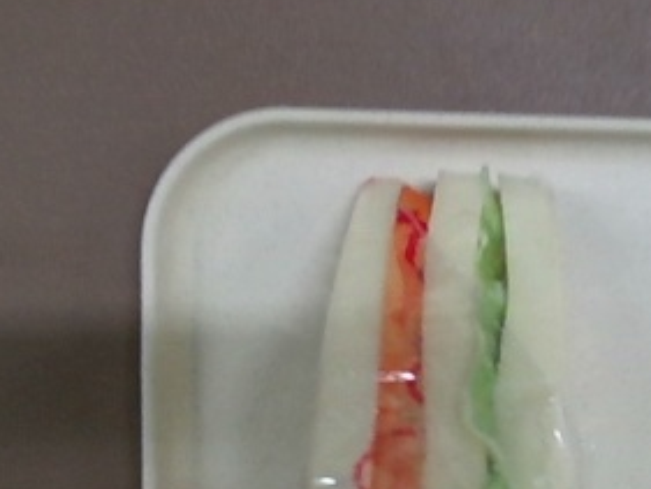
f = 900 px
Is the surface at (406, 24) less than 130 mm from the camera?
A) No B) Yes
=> A)
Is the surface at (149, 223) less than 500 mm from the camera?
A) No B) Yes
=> B)
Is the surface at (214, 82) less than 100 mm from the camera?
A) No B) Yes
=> A)
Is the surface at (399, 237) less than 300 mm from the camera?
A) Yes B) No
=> A)
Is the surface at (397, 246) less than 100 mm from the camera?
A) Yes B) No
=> B)
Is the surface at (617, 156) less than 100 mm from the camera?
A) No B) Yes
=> A)
